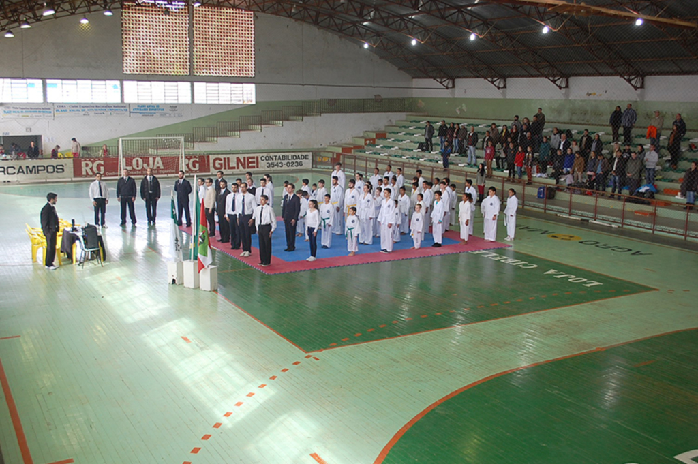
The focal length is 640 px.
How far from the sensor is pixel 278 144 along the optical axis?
43.2m

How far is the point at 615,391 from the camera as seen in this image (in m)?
9.88

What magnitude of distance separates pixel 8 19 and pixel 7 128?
6.65 metres

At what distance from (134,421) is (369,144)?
36048 mm

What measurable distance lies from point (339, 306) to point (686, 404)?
22.2 ft

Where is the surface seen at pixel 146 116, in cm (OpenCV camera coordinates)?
(-1235, -704, 3900)

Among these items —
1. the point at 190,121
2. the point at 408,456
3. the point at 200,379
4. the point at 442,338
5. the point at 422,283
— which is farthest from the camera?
the point at 190,121

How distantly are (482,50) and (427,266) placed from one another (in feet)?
73.6

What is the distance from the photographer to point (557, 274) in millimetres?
16609

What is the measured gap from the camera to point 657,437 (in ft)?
27.9

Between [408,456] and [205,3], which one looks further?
[205,3]

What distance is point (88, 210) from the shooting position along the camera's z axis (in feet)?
80.8

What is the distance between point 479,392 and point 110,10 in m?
31.5

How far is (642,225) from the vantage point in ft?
72.4

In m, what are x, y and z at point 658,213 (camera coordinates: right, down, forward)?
(11.11, -0.66, 22.94)

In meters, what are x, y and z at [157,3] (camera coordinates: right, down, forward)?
(-11.05, -13.23, 36.88)

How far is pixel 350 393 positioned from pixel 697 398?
5.26m

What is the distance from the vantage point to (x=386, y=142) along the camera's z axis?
43062 mm

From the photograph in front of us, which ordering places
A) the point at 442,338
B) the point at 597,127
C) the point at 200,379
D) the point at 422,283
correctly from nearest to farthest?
the point at 200,379 → the point at 442,338 → the point at 422,283 → the point at 597,127

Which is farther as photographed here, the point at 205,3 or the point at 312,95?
the point at 312,95

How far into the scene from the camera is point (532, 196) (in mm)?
27391

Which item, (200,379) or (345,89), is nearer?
(200,379)

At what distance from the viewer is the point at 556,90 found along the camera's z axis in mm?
35406
